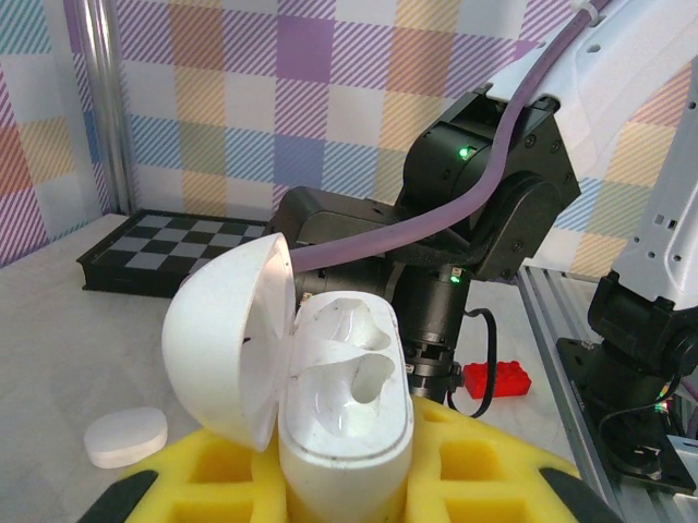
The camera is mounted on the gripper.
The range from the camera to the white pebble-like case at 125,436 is 33 cm.
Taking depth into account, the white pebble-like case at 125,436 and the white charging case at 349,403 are 34 cm apart.
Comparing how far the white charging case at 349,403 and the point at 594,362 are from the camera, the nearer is the white charging case at 349,403.
